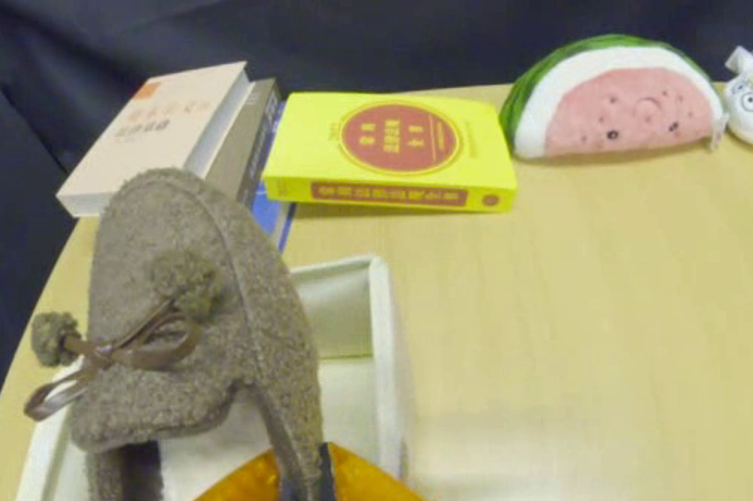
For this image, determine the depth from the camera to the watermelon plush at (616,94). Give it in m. It's 0.448 m away.
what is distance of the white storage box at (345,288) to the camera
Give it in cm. That's 28.4 cm.
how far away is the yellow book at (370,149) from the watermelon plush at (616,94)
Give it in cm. 29.5 cm or so.
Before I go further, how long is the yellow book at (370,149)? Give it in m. Approximately 0.261 m.
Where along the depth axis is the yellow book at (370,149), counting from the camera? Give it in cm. Maybe 50.6 cm.
